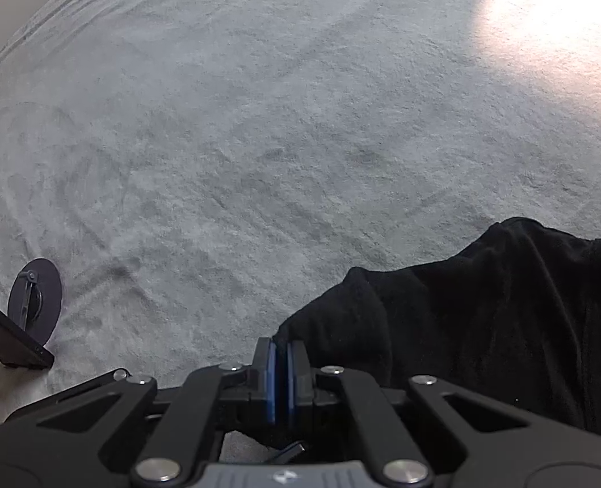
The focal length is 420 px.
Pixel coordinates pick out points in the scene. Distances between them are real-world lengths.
What distance separates pixel (12, 253) from pixel (136, 148)?

17.8 cm

Pixel (136, 148) or pixel (490, 179), which one's closer?

pixel (490, 179)

What's the z-distance of pixel (268, 223) from the camera?

28.0 cm

What's the depth to pixel (333, 390)?

9.6 cm

Pixel (314, 79) or pixel (234, 16), farther from camera?

pixel (234, 16)

